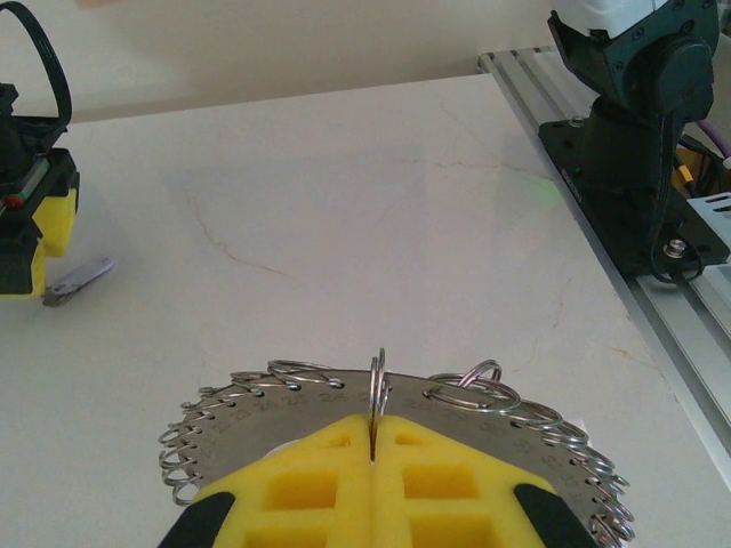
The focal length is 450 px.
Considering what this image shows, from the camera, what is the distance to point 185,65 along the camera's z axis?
59.4 cm

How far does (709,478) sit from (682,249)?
14.8cm

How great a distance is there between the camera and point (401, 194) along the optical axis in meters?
0.389

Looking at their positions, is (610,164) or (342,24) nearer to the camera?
(610,164)

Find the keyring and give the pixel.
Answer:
(246,425)

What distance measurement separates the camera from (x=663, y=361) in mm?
251

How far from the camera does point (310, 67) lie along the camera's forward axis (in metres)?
0.600

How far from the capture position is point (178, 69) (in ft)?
1.955

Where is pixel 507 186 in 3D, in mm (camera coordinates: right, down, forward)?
(120, -74, 381)

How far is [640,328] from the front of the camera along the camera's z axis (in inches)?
10.57

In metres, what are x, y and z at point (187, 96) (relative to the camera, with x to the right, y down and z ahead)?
(-0.248, -0.246, 0.621)

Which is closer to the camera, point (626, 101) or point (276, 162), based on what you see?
point (626, 101)

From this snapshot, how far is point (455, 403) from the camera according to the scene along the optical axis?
0.123m

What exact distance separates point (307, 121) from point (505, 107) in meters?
0.218

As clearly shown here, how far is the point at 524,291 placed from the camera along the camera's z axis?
29.8cm

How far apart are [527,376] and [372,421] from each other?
0.192 metres

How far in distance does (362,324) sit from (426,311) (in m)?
0.043
